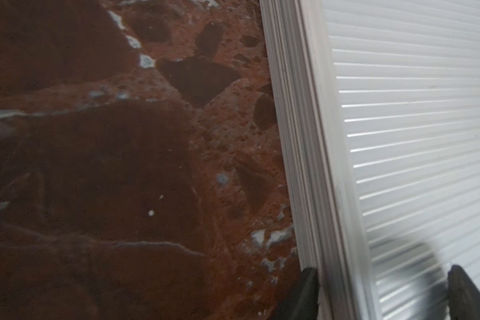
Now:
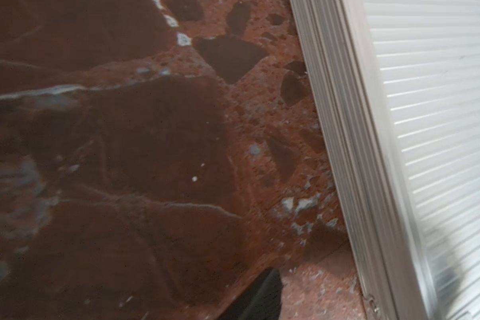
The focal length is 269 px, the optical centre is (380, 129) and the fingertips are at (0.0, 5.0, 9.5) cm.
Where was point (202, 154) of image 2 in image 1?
[162, 185]
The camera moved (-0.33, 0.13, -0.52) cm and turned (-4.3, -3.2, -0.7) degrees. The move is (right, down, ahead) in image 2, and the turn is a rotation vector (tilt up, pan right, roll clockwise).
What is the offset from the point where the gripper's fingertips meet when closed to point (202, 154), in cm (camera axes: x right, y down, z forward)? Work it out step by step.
In image 1: (162, 185)
Lens distortion: small, but non-square pixels can throw off triangulation
Estimated depth ≈ 12.3 cm
Right of the camera = (x - centre x) * depth / focal length = (202 - 380) * 12.3 / 269 = -8.1 cm
Down from the camera = (y - centre y) * depth / focal length = (154 - 129) * 12.3 / 269 = 1.1 cm
From the fingertips = (right, down, depth) - fingertips = (-8.1, 1.1, 12.3) - (0.0, 5.0, 9.5) = (-8.1, -3.9, 2.8) cm
Between the fingers? no
